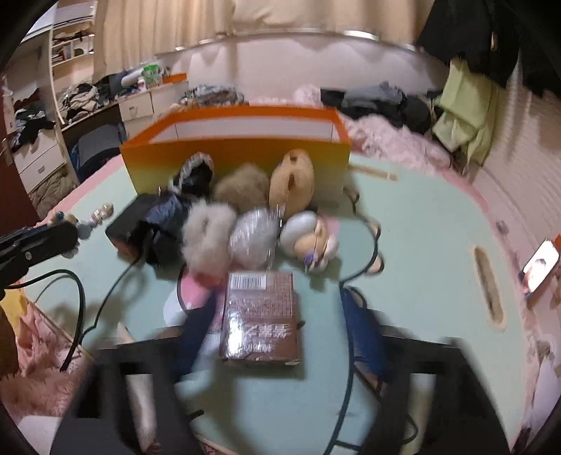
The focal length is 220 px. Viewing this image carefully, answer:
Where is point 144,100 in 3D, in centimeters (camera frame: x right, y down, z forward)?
(-89.2, -89.7, 102.1)

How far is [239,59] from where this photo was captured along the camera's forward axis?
1085 mm

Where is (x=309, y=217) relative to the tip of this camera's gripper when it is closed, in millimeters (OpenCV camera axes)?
(19, -48, 10)

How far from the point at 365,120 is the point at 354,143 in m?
0.622

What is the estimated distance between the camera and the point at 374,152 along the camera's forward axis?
52.7 centimetres

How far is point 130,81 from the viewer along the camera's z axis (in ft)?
3.660

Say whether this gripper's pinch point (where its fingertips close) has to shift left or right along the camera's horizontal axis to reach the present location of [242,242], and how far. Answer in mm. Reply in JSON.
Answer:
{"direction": "left", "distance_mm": 23}

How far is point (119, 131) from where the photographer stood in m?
1.238

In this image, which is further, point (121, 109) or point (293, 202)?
point (121, 109)

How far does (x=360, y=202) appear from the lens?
0.211 m

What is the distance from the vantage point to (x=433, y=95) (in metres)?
0.776

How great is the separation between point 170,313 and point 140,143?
0.681ft

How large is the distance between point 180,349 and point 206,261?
6.8 cm

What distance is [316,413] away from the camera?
0.084m

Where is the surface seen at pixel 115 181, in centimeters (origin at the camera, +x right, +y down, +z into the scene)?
(-25.4, -8.4, 25.8)

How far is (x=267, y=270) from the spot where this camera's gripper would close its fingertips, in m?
0.023

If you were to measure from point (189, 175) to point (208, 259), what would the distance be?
6.8 cm

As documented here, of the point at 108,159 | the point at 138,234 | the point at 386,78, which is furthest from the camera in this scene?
the point at 108,159

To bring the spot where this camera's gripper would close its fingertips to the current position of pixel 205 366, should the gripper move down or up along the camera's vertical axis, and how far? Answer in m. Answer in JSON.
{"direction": "down", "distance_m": 0.039}

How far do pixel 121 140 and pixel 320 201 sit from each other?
1829 millimetres

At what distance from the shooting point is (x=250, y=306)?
0.111 meters

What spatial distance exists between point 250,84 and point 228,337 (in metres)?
1.555

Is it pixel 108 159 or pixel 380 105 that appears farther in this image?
pixel 108 159

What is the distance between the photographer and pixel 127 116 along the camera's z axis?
1.103 m

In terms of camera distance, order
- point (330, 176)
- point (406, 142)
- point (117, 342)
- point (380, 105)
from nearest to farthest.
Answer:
point (117, 342) → point (330, 176) → point (406, 142) → point (380, 105)

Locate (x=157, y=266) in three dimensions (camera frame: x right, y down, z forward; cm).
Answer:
(-9.6, 2.5, 15.1)
